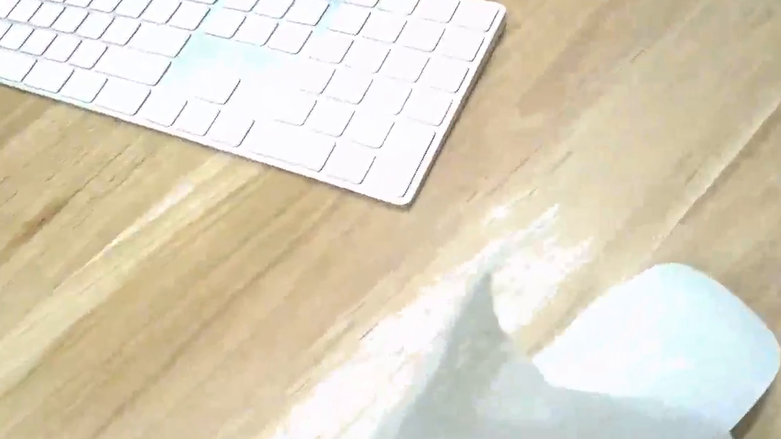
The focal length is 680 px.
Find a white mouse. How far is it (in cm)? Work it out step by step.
Location: (668, 337)
Edge pixels: (578, 315), (779, 366)
Size in pixels = √((779 - 578)² + (366 - 315)²) = 207 px
Physical size ≈ 6.7 cm
Depth = focal length · physical size / size in pixels = 680 · 6.7 / 207 = 22.0 cm
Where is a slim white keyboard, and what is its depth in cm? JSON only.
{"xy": [335, 79], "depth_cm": 29.8}
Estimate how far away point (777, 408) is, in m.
0.213
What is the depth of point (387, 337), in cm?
24.5
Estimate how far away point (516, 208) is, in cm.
26.2
